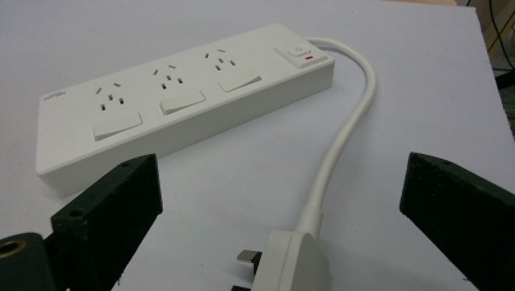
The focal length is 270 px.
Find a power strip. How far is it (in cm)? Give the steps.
Position in the image: (154, 107)
Edge pixels: (36, 151), (327, 55)
Apparent span = sqrt((327 - 36)^2 + (151 - 55)^2) = 306 px
True span ≈ 20.7 cm
Depth = focal length * true span / apparent span = 270 * 20.7 / 306 = 18.3 cm
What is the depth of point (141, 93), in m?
0.191
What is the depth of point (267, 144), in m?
0.183
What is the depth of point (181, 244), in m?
0.139
